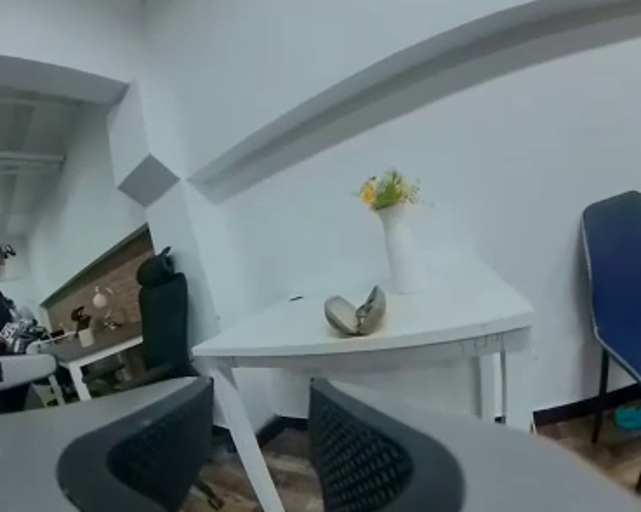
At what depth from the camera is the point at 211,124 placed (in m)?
1.113

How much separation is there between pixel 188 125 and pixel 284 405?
1621 mm

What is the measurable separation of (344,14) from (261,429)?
6.464 feet

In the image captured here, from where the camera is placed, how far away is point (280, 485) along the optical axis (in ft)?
3.049

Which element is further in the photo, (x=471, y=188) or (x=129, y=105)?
(x=129, y=105)

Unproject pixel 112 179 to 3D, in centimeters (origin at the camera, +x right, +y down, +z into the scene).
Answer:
(-164.6, -63.1, 163.7)

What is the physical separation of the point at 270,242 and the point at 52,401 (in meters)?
2.705

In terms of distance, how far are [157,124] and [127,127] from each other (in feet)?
0.676

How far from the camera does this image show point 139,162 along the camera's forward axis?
1.096 meters

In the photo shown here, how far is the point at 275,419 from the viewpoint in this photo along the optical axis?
135.3 centimetres

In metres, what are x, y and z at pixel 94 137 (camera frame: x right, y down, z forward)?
(-2.026, -1.121, 1.723)

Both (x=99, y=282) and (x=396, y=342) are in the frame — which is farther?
(x=99, y=282)

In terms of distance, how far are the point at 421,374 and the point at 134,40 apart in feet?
8.197

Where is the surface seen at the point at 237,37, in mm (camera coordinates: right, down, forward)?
(-346, -1051, 985)

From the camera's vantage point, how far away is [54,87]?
2.657ft

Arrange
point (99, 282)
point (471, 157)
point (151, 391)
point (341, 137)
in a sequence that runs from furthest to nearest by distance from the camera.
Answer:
point (99, 282) → point (341, 137) → point (471, 157) → point (151, 391)

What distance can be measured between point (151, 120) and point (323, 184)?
97.8 centimetres

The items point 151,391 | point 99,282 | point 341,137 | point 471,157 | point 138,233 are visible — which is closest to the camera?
point 151,391

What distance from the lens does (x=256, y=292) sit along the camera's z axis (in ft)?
4.348

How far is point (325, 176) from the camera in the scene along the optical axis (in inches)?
43.57

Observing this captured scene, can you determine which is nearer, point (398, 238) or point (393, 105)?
point (398, 238)

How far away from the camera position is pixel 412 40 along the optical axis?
74.5 centimetres

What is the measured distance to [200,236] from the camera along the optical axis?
122.5 cm
